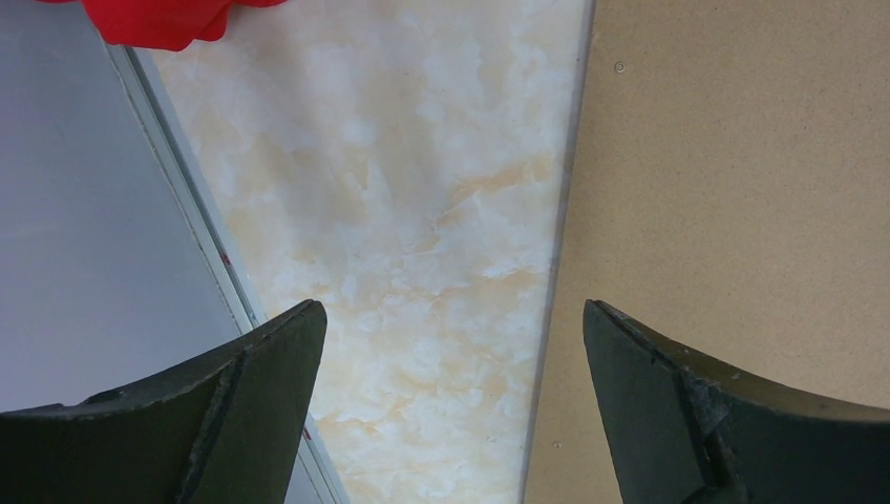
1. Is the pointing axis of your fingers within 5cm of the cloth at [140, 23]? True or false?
false
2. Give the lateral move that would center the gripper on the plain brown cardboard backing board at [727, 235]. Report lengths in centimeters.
Roughly 12.5cm to the right.
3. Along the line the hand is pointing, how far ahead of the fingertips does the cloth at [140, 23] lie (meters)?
I'd say 0.087m.
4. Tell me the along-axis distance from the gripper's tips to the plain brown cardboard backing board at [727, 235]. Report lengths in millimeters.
56mm in the pointing direction.
